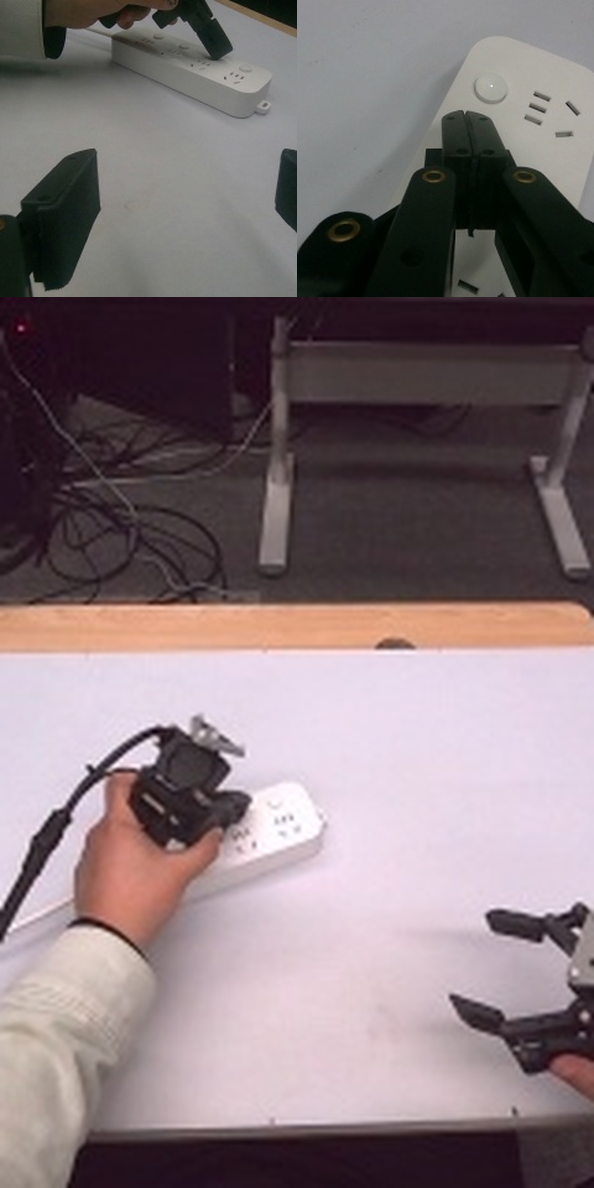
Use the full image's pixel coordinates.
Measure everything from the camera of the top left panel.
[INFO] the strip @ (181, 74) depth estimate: 12 in
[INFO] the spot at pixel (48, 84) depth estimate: 12 in
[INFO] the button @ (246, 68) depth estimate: 12 in
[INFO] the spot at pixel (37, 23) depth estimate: 10 in
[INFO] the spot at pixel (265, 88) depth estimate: 11 in
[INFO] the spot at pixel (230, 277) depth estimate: 6 in
